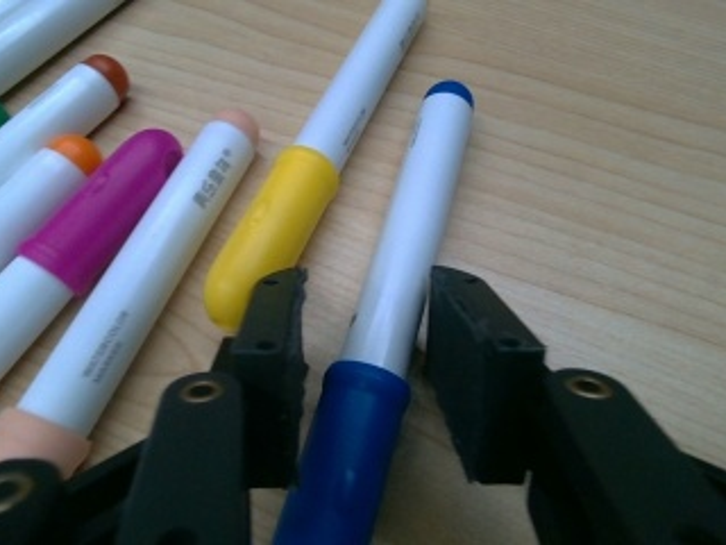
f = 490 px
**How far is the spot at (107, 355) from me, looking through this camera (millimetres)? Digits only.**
98

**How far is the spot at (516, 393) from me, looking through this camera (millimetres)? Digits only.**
71

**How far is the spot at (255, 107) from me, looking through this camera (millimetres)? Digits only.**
151

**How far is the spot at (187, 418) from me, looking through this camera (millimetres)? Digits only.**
60

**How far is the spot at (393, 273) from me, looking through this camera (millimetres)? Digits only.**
97

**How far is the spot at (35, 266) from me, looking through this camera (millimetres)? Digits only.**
103

